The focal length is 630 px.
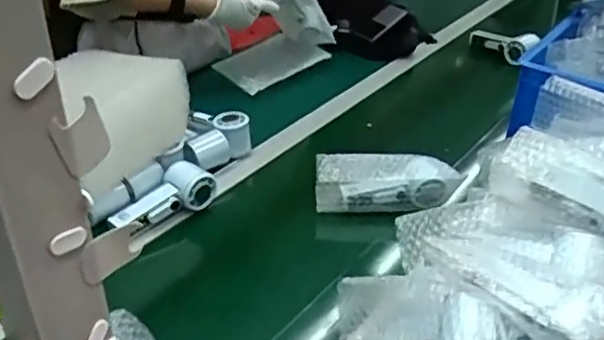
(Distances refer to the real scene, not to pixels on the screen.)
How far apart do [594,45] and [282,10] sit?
548mm

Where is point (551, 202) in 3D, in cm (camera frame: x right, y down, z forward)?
(26.6, 3.5, 67.5)

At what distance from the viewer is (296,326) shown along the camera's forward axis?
0.75 metres

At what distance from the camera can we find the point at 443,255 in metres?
0.62

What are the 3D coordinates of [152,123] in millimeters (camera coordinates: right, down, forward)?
(-213, -66, 900)

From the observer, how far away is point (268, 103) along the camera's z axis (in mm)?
1232

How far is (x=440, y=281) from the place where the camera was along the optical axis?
0.63 metres

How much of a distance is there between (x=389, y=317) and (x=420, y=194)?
26.6cm

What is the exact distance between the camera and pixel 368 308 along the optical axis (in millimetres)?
685

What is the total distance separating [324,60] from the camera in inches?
51.63

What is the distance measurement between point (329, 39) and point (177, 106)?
449 mm

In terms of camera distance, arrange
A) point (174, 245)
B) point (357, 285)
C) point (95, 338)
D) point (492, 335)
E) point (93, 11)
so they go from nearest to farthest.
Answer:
point (95, 338), point (492, 335), point (357, 285), point (174, 245), point (93, 11)

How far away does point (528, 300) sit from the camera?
57.1 cm

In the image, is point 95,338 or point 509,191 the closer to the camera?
point 95,338

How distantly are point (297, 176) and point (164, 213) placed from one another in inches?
10.40

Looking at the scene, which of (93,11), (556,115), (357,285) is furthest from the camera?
(93,11)

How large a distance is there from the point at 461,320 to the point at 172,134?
0.51 meters

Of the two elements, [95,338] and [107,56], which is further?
[107,56]

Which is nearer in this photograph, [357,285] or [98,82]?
[357,285]

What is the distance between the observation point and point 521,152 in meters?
0.68

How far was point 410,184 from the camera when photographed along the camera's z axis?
89.2 cm

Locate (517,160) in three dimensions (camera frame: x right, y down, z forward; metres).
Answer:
(0.232, -0.010, 0.680)

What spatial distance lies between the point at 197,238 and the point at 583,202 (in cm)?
53.1
